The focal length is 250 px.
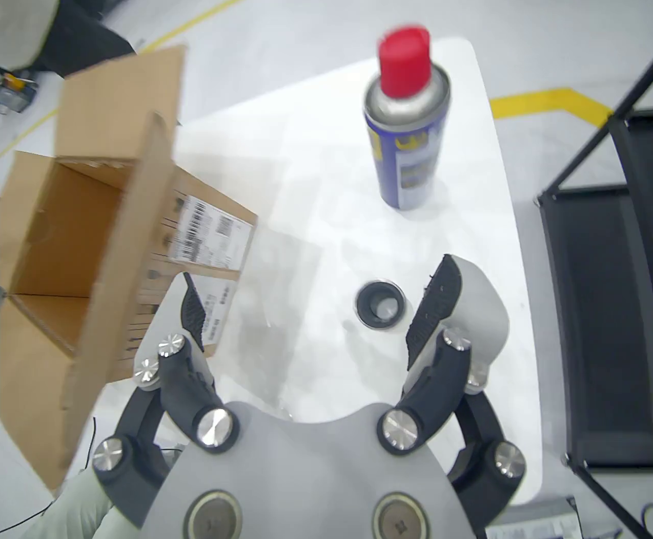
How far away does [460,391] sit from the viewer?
2.78 inches

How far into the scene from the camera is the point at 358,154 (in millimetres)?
353

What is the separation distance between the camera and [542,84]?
2.755 feet

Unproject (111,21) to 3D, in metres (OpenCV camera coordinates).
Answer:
(-2.570, -2.968, 2.373)

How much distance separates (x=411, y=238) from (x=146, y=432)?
307 mm

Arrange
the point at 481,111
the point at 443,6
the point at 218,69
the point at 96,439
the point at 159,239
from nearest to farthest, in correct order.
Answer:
the point at 159,239
the point at 481,111
the point at 96,439
the point at 443,6
the point at 218,69

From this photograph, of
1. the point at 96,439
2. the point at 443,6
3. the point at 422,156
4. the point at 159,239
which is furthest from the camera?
the point at 443,6

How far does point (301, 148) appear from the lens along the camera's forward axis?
38.5 cm

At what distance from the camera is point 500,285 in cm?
27.5

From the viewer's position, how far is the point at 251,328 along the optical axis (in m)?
0.367

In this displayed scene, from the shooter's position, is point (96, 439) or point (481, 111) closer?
point (481, 111)

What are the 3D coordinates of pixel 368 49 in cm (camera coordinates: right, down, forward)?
(21.4, -111.3, 114.4)

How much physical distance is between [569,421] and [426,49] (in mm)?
979

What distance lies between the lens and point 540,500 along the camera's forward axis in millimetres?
650

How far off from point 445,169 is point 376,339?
0.780ft

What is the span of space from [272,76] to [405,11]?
0.780 meters

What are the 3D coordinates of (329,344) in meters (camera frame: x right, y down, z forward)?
(0.003, 0.100, 0.327)

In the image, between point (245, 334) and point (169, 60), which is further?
point (245, 334)

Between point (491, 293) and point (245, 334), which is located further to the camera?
point (245, 334)

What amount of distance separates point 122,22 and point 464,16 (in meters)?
3.575

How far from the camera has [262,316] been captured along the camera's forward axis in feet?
1.195

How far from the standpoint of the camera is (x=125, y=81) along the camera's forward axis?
9.76 inches
